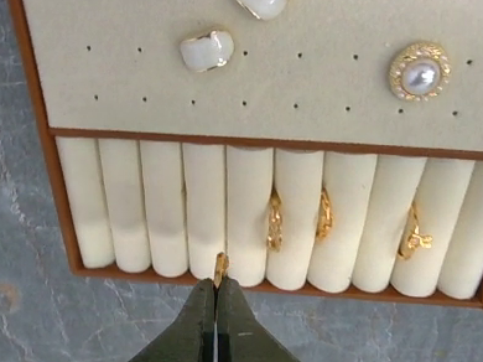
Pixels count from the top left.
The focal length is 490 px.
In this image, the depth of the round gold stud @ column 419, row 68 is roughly twelve centimetres.
